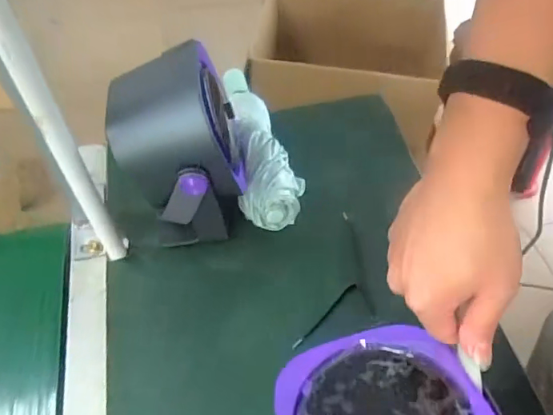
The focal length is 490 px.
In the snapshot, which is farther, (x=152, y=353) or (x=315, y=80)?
(x=315, y=80)

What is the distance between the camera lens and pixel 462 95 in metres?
0.32

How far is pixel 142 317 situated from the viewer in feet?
1.64

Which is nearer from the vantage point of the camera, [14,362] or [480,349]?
[480,349]

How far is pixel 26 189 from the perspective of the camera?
103.8 cm

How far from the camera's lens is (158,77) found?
0.47 meters

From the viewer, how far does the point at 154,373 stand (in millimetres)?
482

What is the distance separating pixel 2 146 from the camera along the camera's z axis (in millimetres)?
1009

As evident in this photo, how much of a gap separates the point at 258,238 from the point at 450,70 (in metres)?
0.31

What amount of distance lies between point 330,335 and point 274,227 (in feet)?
0.46

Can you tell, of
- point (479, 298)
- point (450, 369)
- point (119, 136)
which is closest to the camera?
point (479, 298)

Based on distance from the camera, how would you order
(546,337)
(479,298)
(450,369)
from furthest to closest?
(546,337) → (450,369) → (479,298)

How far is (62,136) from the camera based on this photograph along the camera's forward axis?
0.40 meters

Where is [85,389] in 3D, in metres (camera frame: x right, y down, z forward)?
(-0.186, 0.178, 0.476)

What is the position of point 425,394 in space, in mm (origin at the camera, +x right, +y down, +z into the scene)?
(104, 131, 340)

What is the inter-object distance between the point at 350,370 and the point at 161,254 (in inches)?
10.97

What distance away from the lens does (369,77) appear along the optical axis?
129.4 cm

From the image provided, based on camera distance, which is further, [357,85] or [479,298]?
[357,85]

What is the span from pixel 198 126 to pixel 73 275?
0.23 meters

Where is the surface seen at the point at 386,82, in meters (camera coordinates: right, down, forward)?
(0.291, -0.331, 1.294)

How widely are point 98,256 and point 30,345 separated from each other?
151 millimetres

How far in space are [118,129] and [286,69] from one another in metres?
0.93

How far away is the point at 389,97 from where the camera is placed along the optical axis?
1321 millimetres
